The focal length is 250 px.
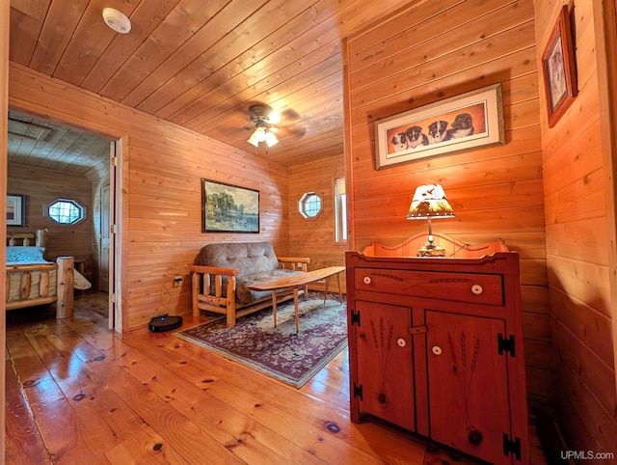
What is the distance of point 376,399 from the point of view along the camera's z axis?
1182mm

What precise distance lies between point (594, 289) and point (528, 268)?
45 cm

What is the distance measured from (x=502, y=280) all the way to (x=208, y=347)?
84.2 inches

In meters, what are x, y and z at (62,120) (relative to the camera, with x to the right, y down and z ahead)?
(-2.21, -1.01, 2.21)

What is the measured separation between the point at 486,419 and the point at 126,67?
3.25 meters

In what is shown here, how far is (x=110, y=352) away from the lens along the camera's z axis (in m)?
2.05

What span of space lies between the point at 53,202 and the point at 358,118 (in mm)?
6026

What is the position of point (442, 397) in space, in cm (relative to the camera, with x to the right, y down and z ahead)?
(56, 69, 103)

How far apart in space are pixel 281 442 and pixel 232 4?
2.44 meters

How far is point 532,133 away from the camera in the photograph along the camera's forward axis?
4.08 feet

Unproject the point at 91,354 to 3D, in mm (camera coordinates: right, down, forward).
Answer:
(-1787, 1002, 2018)

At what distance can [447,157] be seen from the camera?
144cm

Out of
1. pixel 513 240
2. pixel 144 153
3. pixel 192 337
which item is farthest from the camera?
pixel 144 153

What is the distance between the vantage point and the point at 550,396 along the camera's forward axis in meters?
1.21

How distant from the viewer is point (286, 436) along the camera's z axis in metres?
1.15

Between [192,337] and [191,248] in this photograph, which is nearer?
[192,337]

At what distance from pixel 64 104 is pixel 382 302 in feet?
10.3

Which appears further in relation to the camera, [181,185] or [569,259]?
[181,185]

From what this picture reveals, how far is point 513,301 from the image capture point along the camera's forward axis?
92cm

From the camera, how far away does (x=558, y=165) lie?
41.6 inches

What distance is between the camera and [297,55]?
6.36 ft

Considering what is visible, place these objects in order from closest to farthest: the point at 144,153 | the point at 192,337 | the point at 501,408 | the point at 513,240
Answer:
the point at 501,408, the point at 513,240, the point at 192,337, the point at 144,153

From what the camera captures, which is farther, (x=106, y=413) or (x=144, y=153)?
(x=144, y=153)
